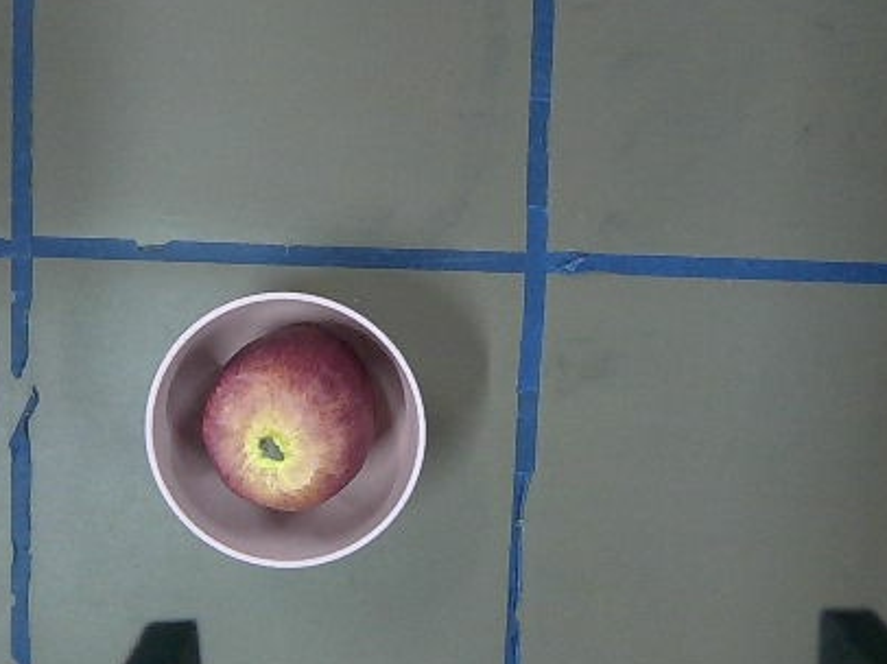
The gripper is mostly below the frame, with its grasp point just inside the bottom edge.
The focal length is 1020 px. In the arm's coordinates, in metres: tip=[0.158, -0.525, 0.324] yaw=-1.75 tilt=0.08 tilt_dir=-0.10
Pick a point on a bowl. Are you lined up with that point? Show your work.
Bowl: pixel (256, 534)
Going straight down, the gripper lands at: (465, 379)
Gap right in the image: about -0.094 m
Gap up in the image: about -0.062 m
Image right, in the arm's axes = (cos(yaw), sin(yaw)) = (cos(-1.75), sin(-1.75)) = (-0.178, -0.984)
Image up, in the arm's axes = (-sin(yaw), cos(yaw)) = (0.984, -0.178)
Move = gap right * image right + gap up * image up = -0.094 * (-0.178, -0.984) + (-0.062) * (0.984, -0.178) = (-0.044, 0.104) m
New position = tip + move = (0.158, -0.525) + (-0.044, 0.104) = (0.114, -0.421) m
Distance to move = sqrt((-0.044)^2 + 0.104^2) = 0.113 m
Lined up (within 0.02 m)? 0.113 >= 0.02, so no
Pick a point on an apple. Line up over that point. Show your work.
Apple: pixel (289, 407)
Going straight down, the gripper lands at: (465, 379)
Gap right in the image: about -0.074 m
Gap up in the image: about -0.001 m
Image right, in the arm's axes = (cos(yaw), sin(yaw)) = (cos(-1.75), sin(-1.75)) = (-0.178, -0.984)
Image up, in the arm's axes = (-sin(yaw), cos(yaw)) = (0.984, -0.178)
Move = gap right * image right + gap up * image up = -0.074 * (-0.178, -0.984) + (-0.001) * (0.984, -0.178) = (0.012, 0.073) m
New position = tip + move = (0.158, -0.525) + (0.012, 0.073) = (0.170, -0.452) m
Distance to move = sqrt(0.012^2 + 0.073^2) = 0.074 m
Already lined up (within 0.02 m)? 0.074 >= 0.02, so no
